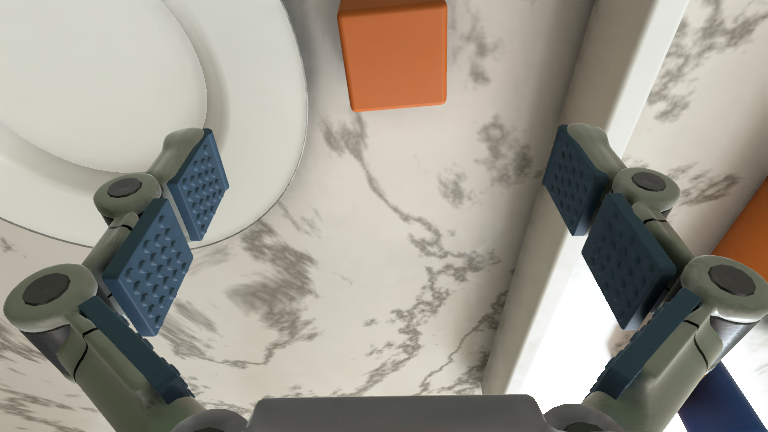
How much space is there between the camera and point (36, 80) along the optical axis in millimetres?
243

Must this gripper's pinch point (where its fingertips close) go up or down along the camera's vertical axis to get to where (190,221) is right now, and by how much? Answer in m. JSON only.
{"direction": "down", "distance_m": 0.022}

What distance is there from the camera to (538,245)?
12.01 inches

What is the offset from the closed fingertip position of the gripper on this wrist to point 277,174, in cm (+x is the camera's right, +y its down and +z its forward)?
(-6.8, -0.6, 13.0)

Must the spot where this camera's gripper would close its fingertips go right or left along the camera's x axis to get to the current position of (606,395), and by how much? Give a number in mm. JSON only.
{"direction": "right", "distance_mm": 38}

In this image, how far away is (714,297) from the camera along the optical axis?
0.080m

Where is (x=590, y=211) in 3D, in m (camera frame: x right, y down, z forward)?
(0.057, -0.001, 0.118)

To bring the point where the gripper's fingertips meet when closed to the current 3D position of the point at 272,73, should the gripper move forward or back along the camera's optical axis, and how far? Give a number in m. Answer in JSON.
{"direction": "forward", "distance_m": 0.088}

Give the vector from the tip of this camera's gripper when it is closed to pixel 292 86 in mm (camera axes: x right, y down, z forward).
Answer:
(-50, -50, 92)

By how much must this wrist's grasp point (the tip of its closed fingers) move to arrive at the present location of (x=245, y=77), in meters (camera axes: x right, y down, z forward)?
(-0.075, -0.055, 0.091)

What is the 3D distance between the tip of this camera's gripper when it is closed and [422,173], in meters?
0.159

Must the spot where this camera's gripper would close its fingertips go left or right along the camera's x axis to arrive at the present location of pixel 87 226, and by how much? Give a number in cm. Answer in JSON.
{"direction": "left", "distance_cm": 20.8}

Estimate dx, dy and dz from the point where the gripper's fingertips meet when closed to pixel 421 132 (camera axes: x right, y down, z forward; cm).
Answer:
(2.4, -3.4, 13.6)

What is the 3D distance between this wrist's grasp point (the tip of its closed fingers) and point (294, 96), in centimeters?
11.7

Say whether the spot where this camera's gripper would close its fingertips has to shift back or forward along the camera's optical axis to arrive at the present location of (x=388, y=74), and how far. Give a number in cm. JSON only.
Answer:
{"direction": "forward", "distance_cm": 6.9}

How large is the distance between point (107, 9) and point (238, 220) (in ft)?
0.457

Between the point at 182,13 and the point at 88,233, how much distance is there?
0.180 metres

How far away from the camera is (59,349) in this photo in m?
0.081

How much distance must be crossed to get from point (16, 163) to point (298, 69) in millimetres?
197

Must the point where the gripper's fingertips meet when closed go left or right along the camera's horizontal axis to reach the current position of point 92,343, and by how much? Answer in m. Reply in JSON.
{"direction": "left", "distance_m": 0.052}
